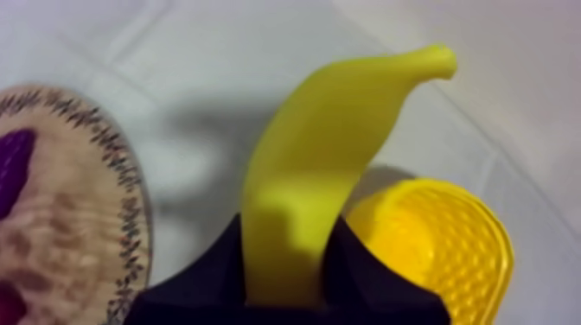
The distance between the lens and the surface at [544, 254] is 17 in.
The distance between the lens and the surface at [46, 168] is 11 in.
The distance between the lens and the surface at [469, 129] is 16 in.
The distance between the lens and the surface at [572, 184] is 16 in.
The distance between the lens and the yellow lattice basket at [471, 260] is 12 in.
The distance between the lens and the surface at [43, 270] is 10 in.
